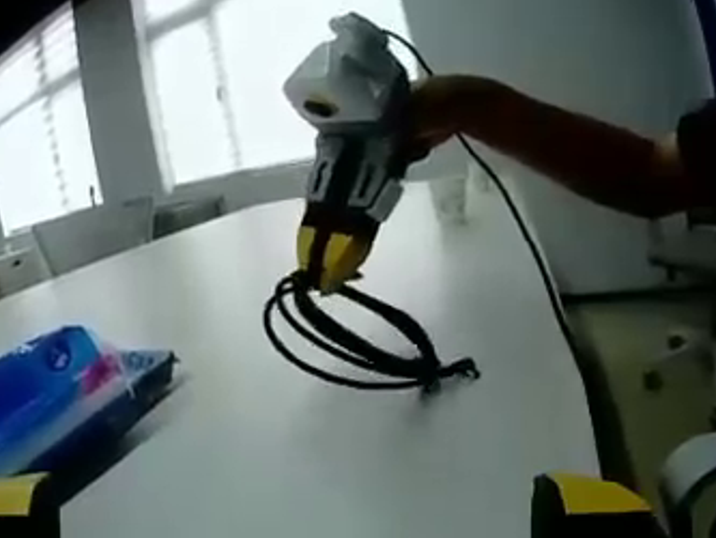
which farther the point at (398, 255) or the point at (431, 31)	The point at (431, 31).
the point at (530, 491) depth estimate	0.6 feet.
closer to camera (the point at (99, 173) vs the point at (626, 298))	The point at (626, 298).
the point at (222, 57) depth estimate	8.2 feet.
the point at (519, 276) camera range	1.6 feet.
